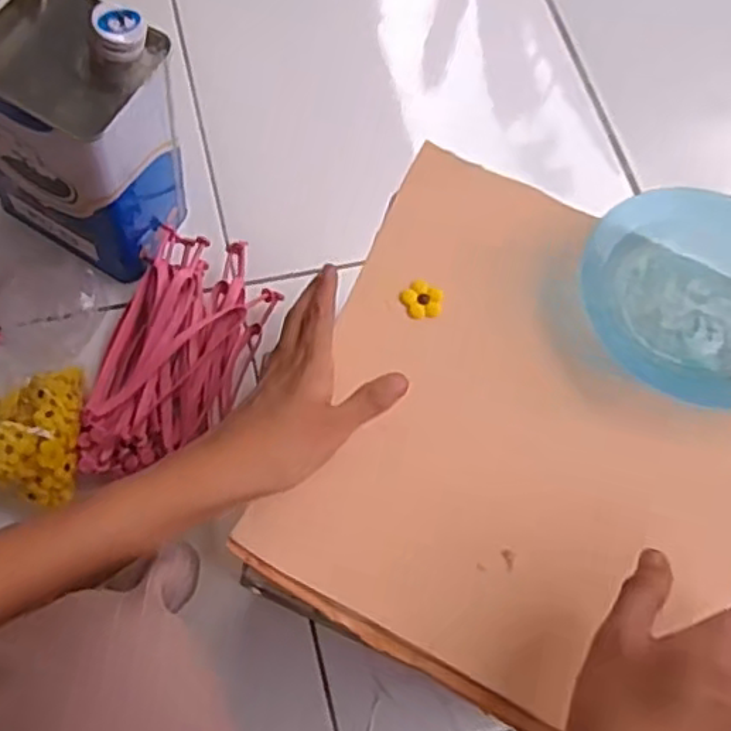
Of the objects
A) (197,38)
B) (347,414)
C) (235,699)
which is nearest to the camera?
(347,414)

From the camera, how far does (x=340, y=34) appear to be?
0.930 meters

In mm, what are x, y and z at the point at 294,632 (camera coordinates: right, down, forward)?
(-62, 206, 638)

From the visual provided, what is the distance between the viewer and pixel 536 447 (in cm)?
50.4

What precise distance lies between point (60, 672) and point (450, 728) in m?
0.472

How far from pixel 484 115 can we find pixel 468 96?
2.8 cm

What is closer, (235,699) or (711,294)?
(711,294)

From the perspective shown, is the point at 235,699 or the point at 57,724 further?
the point at 235,699

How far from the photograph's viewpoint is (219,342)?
676 millimetres

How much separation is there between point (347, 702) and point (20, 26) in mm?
561

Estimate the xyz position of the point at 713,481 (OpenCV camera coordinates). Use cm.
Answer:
(17.3, 5.7, 47.1)

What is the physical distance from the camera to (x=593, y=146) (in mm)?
916

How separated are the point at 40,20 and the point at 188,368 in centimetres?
30.0

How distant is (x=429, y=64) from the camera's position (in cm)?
93.2

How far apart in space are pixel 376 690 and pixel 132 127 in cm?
46.1

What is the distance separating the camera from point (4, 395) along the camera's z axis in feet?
2.015

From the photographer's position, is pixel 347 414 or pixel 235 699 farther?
pixel 235 699

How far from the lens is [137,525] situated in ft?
1.113

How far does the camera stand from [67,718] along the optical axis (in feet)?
0.725

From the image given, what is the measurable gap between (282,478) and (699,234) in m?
0.287

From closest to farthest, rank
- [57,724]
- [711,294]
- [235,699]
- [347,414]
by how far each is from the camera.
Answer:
[57,724] < [347,414] < [711,294] < [235,699]

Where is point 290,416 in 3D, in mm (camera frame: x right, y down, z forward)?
(-40, 23, 386)

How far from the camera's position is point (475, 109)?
0.937 m
